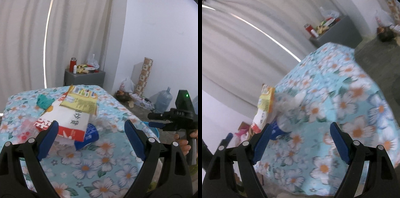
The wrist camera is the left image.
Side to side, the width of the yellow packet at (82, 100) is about nine centimetres.
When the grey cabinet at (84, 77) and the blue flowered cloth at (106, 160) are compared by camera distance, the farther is the grey cabinet.
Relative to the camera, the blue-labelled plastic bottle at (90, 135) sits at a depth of twenty-four centimetres.
